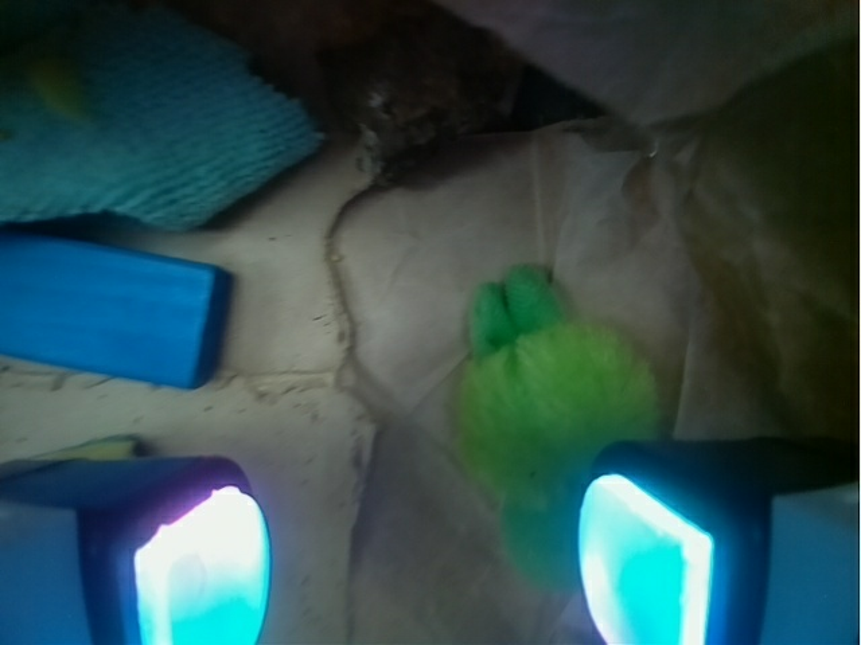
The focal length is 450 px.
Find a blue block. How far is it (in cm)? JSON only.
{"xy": [88, 308], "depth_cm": 9.8}
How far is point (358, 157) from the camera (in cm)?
11.4
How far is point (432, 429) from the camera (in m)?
0.121
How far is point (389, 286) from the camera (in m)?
0.118
